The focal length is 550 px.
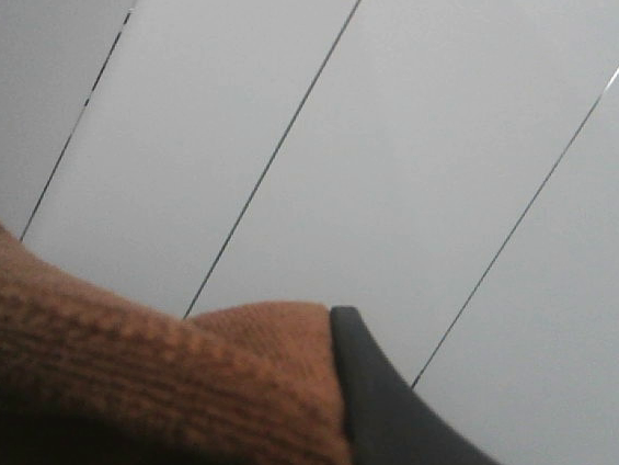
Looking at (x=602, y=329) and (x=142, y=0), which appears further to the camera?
(x=142, y=0)

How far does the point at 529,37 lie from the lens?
725 mm

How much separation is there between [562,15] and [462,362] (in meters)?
0.490

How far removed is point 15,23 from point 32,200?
29.3 cm

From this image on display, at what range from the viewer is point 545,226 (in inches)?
28.82

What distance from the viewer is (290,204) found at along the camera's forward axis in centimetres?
84.2

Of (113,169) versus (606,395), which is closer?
(606,395)

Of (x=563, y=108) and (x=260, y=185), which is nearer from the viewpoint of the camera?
(x=563, y=108)

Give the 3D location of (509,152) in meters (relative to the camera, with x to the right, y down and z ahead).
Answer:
(0.277, -0.110, 0.750)

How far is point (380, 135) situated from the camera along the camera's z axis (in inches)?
31.20

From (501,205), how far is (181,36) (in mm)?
548

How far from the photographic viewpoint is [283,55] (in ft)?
2.702

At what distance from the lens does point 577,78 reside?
712 millimetres

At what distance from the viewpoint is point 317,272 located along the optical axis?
839mm

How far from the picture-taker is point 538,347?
748 millimetres

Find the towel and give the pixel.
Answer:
(137, 367)

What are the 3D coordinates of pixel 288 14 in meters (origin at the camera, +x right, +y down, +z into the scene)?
(-0.031, -0.327, 0.812)

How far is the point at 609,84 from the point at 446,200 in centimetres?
25.6
